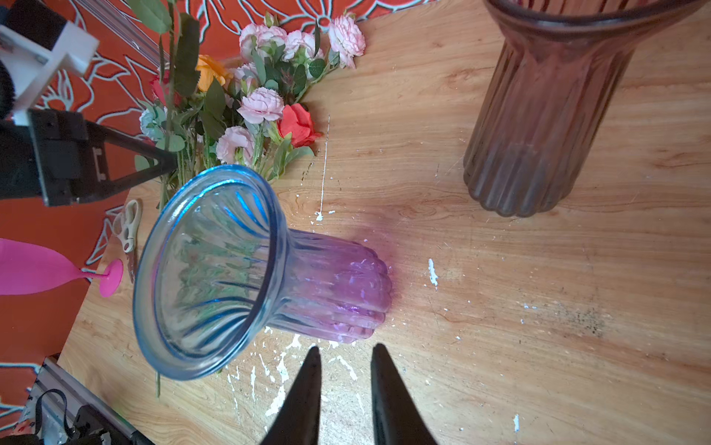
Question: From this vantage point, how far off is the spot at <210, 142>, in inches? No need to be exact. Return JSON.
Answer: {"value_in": 19}

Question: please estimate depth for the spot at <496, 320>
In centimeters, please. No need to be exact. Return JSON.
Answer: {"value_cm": 25}

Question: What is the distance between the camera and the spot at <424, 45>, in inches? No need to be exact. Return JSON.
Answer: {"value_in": 16}

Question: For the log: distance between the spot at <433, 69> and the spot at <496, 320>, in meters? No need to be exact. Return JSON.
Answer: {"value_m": 0.33}

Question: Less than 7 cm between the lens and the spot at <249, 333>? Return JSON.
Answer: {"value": false}

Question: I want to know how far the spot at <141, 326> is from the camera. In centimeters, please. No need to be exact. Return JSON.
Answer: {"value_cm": 13}

